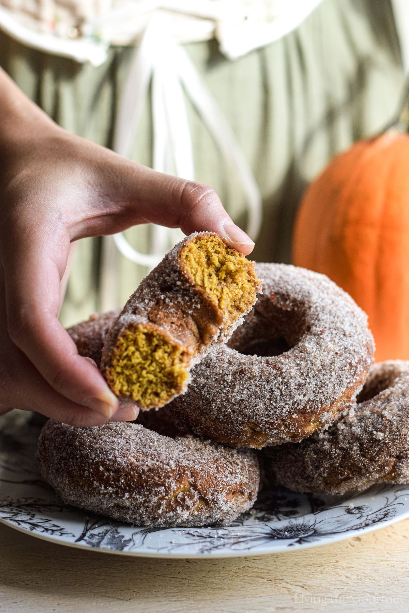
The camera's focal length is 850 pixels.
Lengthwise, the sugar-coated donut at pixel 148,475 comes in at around 83 mm.
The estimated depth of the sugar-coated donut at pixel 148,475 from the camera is 313 mm.
